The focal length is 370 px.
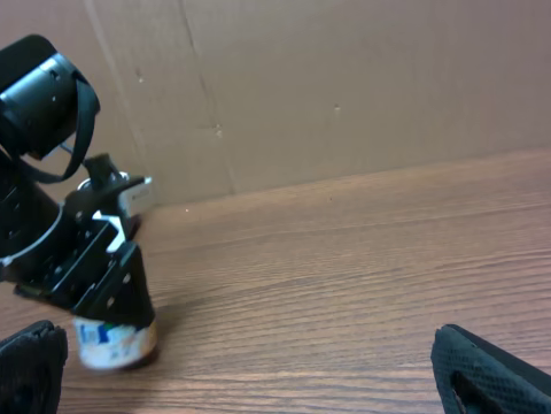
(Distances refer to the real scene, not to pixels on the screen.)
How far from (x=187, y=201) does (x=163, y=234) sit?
11.0 cm

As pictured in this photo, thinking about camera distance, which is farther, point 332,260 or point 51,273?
point 332,260

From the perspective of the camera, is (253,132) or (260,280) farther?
(253,132)

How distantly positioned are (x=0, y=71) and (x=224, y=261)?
12.22 inches

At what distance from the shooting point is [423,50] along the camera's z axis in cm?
52.6

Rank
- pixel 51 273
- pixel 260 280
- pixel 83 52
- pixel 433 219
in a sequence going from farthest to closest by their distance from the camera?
pixel 83 52 → pixel 433 219 → pixel 260 280 → pixel 51 273

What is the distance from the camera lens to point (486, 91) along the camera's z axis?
1.789ft

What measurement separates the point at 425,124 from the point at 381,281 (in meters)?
0.303

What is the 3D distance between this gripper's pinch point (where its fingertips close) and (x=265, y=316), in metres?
0.282

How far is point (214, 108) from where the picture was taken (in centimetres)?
59.0

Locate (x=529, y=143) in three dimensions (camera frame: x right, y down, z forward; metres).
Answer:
(0.380, -0.096, 0.574)

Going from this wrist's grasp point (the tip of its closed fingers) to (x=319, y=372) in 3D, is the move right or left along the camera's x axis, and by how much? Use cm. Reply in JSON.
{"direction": "right", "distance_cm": 4.0}

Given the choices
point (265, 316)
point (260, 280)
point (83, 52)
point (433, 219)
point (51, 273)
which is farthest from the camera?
point (83, 52)

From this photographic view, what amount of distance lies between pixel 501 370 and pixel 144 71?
1.994 feet

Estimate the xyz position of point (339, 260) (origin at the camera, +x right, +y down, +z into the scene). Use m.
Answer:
(0.071, 0.060, 0.424)

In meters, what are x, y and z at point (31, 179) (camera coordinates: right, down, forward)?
(-0.172, -0.019, 0.252)

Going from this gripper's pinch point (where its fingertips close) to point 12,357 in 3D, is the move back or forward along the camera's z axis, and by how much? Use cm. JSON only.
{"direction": "back", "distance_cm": 2.3}

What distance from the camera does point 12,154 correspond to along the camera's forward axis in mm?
238

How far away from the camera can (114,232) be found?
0.913 ft

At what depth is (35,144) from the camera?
0.235m

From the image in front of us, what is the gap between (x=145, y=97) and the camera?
59.0 cm

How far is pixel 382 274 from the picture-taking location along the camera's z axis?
38.9 cm

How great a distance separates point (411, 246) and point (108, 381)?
0.336 metres

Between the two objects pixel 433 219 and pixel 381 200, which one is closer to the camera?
pixel 433 219

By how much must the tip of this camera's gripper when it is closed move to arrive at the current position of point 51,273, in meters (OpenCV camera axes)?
(-0.153, 0.012, 0.159)

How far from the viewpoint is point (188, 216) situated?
2.008 ft

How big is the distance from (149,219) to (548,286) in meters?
0.548
